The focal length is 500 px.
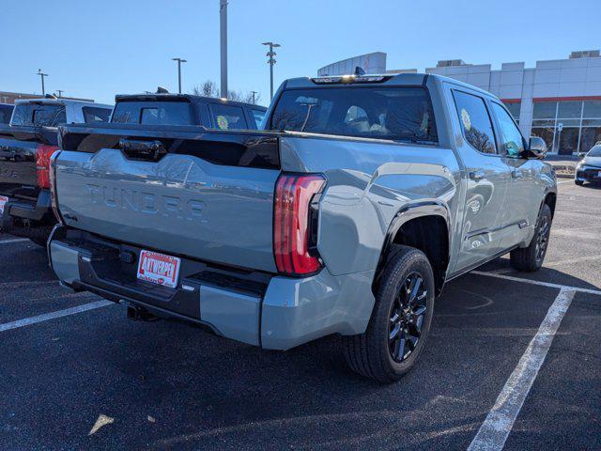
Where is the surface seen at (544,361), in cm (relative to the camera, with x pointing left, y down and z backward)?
(-168, 94, -344)

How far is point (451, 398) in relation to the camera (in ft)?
9.58

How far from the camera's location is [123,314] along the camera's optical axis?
415 cm

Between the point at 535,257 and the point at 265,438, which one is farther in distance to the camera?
the point at 535,257

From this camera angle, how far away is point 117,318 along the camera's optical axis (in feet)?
13.3

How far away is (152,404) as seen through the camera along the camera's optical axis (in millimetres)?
2785

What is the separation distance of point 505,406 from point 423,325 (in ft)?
2.30

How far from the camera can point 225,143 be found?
7.73 feet

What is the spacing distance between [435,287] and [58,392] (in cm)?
255

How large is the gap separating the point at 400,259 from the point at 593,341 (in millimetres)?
2009

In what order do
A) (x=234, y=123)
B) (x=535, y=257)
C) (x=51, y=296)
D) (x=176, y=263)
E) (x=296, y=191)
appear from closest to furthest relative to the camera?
(x=296, y=191) → (x=176, y=263) → (x=51, y=296) → (x=535, y=257) → (x=234, y=123)

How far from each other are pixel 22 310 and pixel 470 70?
3806 centimetres

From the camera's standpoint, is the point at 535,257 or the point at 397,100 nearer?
the point at 397,100

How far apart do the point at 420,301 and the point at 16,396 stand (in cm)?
249

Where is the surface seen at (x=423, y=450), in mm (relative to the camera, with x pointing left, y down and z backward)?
(-593, 1088, -2410)

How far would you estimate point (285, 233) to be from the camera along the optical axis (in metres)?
2.16

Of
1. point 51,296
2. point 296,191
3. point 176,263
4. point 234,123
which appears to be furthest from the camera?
point 234,123

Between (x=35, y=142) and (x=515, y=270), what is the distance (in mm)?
5544

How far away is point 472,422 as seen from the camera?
2672mm

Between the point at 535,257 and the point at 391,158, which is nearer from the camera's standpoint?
the point at 391,158

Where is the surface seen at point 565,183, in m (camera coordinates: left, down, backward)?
(-10.28, -1.62, -19.31)

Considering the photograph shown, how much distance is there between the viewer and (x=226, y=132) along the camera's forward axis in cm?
235

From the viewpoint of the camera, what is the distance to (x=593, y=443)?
2.50 metres
